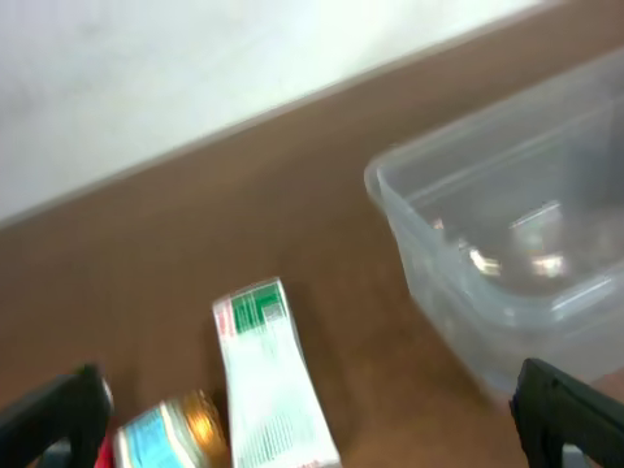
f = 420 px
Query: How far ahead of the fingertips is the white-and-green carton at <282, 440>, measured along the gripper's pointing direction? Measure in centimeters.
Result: 7.1 centimeters
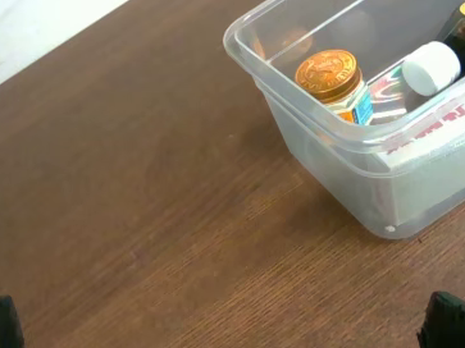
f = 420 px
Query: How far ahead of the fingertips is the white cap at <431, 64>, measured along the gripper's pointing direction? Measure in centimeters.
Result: 19.2 centimeters
